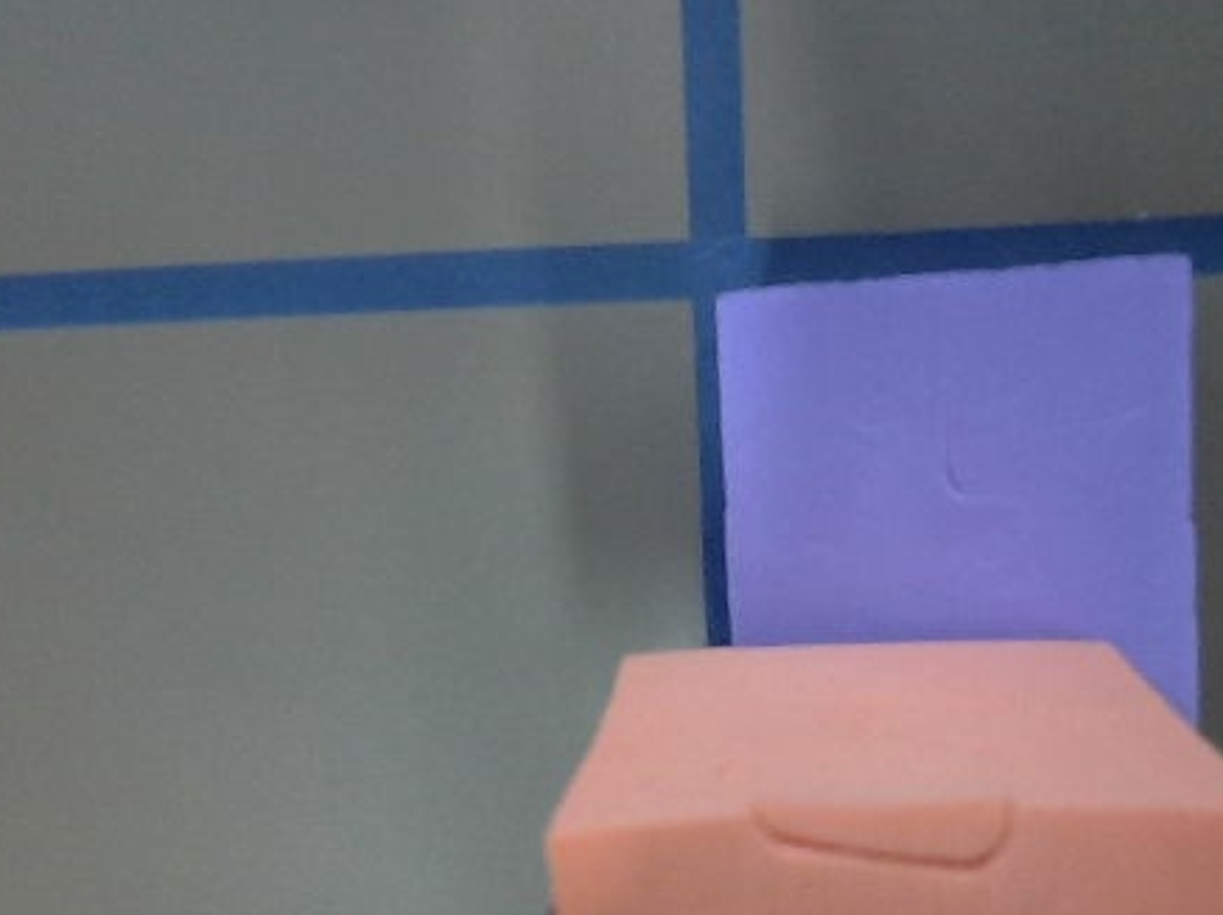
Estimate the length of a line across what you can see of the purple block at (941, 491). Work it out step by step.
Physical span: about 5.9 cm
Opposite edges: (726, 496), (1193, 487)
Span in pixels = sqrt((1193 - 726)^2 + (496 - 487)^2) = 467 px
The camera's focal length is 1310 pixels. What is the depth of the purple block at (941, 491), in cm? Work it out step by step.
Depth = focal length * physical span / span in pixels = 1310 * 5.9 / 467 = 16.6 cm
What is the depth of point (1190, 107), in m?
0.216
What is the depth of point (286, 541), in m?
0.242
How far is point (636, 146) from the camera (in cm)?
22.6
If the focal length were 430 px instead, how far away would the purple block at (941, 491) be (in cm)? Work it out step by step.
Depth = focal length * physical span / span in pixels = 430 * 5.9 / 467 = 5.4 cm
